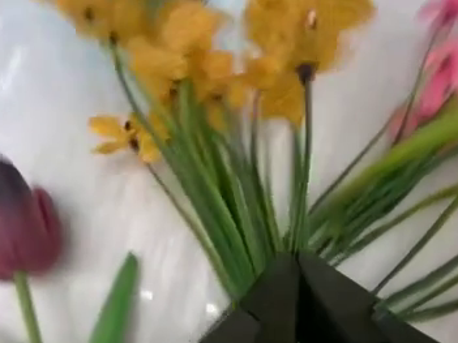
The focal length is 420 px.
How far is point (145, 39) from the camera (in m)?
0.174
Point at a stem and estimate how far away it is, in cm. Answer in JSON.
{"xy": [22, 284], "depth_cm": 18.1}
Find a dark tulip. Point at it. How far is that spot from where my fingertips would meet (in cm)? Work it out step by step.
Where the fingertips would meet: at (295, 278), depth ≈ 11.0 cm
Dark tulip: at (16, 227), depth ≈ 17.5 cm
Forward = object depth - fingertip depth = 17.5 - 11.0 = 6.5 cm
Right of the fingertips ≈ -11.0 cm
Down from the fingertips ≈ -1.0 cm
Distance = sqrt(forward^2 + right^2 + down^2) = sqrt(6.5^2 + (-11.0)^2 + (-1.0)^2) = 12.8 cm
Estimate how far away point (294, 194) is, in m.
0.203
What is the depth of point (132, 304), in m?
0.198
